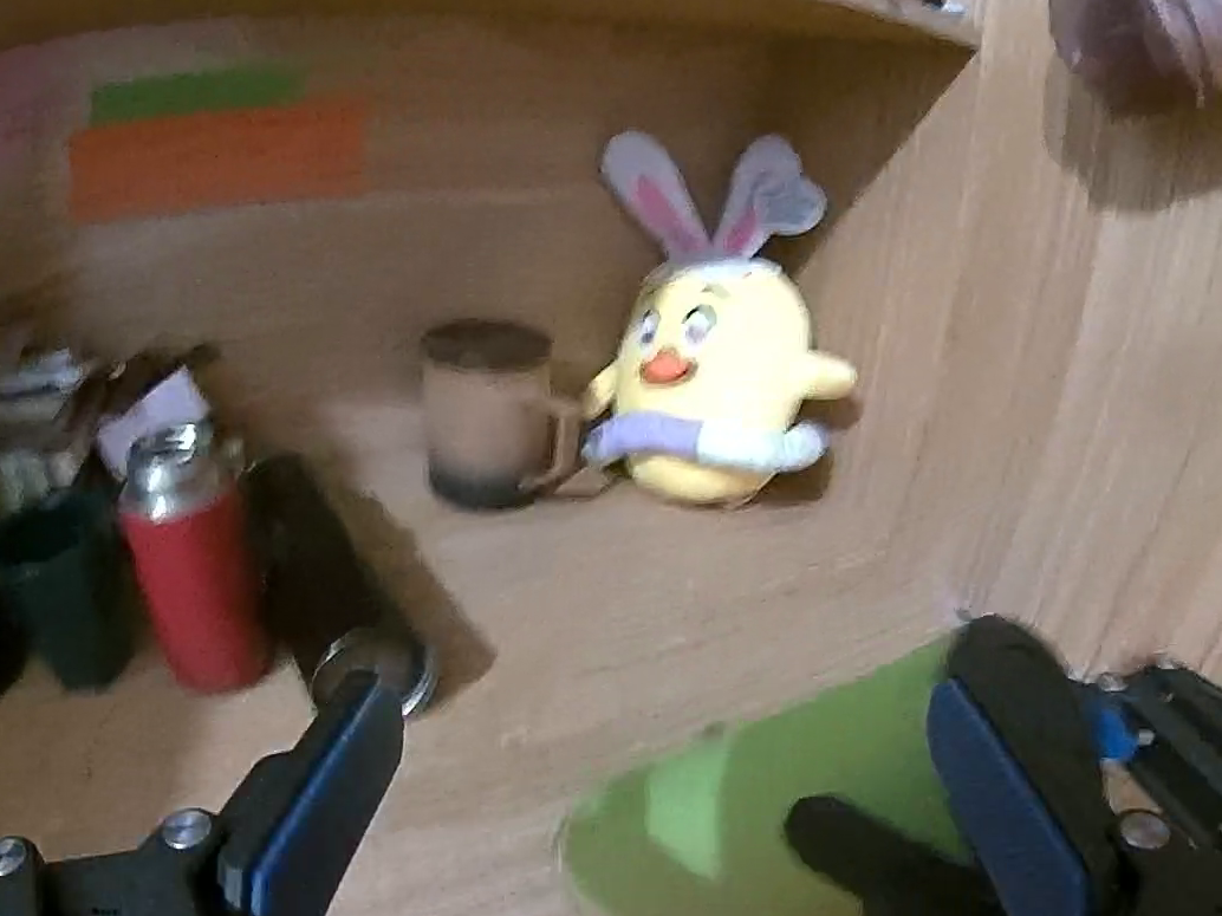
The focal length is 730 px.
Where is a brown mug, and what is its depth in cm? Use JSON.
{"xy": [483, 417], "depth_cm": 45.9}
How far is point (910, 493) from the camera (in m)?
0.485
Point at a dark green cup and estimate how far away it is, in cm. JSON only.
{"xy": [71, 593], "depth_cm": 25.3}
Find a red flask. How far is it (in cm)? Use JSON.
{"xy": [189, 571], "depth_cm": 27.0}
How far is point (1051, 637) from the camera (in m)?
0.394
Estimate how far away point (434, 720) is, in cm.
32.1
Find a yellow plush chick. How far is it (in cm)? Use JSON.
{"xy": [714, 392], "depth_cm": 47.6}
